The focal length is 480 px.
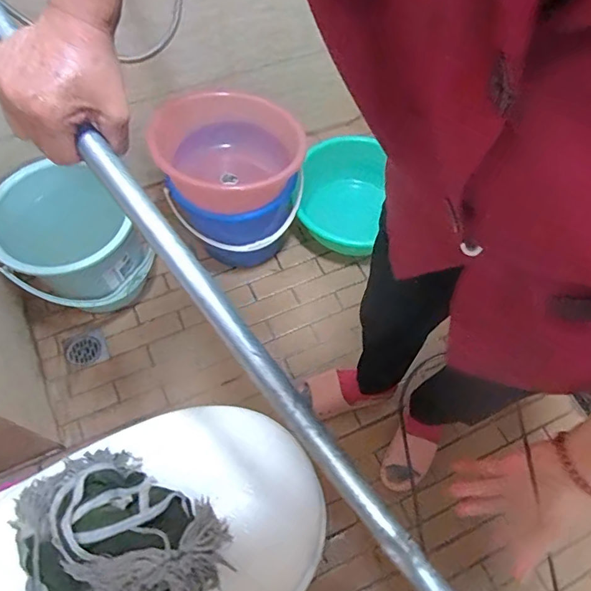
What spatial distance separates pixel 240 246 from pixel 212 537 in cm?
74.0

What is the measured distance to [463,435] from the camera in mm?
1066

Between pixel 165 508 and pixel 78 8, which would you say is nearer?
pixel 78 8

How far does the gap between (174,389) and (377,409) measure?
1.616ft

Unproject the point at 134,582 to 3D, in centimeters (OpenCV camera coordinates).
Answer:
(-17.2, 30.9, 50.2)

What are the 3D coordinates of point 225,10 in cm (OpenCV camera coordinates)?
(-14.7, -61.1, 108.0)

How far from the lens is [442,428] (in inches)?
42.42

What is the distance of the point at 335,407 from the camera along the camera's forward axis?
1120 mm

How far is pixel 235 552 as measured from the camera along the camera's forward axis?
0.604m

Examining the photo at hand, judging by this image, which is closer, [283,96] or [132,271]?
[132,271]

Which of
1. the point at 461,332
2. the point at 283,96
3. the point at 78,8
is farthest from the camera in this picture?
the point at 283,96

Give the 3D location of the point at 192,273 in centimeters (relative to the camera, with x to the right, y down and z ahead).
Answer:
(-8.6, -1.7, 41.0)

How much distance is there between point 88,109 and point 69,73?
0.026 meters

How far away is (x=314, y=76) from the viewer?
4.745 ft

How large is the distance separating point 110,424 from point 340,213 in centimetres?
83.2

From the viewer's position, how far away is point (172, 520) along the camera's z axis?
21.48 inches

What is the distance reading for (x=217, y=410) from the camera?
2.386 feet

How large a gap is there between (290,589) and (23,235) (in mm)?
873

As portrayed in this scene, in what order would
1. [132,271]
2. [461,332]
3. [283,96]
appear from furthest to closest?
[283,96] → [132,271] → [461,332]

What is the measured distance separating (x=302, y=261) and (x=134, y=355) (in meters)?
0.513

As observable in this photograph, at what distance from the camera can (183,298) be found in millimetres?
1285

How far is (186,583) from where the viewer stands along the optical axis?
0.517m

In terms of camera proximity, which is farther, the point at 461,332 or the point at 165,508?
the point at 165,508
